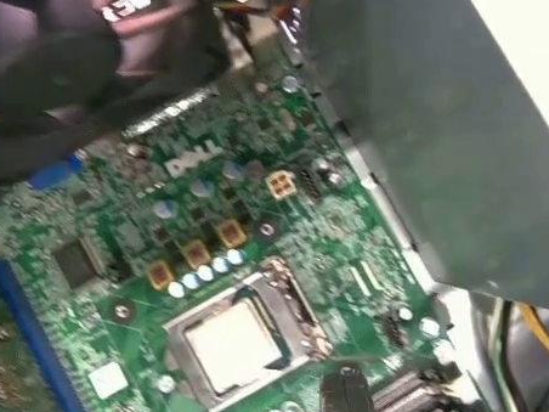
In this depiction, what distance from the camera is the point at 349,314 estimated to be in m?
0.222

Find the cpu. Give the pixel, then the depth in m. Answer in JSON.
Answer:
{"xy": [224, 345], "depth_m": 0.217}

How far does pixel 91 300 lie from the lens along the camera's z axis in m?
0.227

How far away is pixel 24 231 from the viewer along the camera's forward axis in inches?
9.07

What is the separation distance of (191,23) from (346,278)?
0.130m

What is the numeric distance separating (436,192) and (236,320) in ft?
0.352

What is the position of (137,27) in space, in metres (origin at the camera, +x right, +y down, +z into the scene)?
(-0.041, -0.054, 0.149)

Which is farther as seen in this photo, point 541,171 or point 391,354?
point 391,354

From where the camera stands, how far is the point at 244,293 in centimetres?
22.0

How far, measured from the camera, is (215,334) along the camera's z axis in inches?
8.59

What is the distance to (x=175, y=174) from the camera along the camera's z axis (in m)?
0.231

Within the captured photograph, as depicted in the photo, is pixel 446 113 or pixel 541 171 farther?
pixel 446 113

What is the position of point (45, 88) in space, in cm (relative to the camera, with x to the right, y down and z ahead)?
(-6.2, -3.2, 13.6)

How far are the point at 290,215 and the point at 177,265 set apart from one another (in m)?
0.057

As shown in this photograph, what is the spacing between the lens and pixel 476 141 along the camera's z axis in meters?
0.115

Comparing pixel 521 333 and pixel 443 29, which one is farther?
pixel 521 333

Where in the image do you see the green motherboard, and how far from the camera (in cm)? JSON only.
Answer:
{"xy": [134, 232], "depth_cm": 22.9}

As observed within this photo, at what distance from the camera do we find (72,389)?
221 mm

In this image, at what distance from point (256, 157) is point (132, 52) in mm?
81
